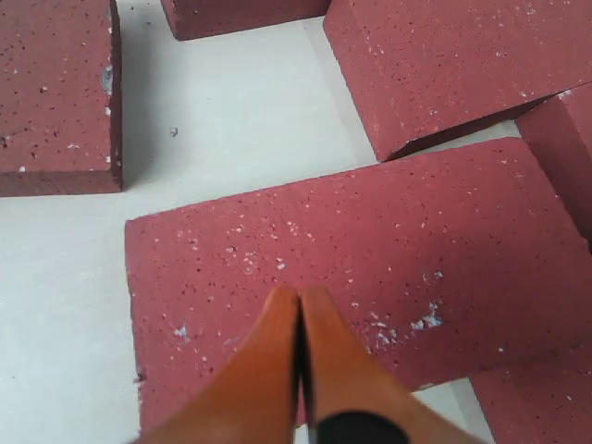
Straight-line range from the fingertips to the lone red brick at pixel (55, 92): 201 millimetres.
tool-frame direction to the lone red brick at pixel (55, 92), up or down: Up.
